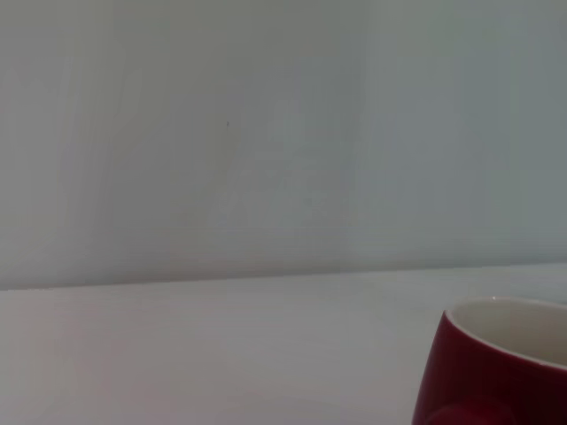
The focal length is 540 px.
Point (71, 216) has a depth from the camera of 50.4 cm.
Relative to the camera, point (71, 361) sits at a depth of 35.7 cm.
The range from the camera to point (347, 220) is 61.6 cm.
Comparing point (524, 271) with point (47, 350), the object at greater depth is point (524, 271).
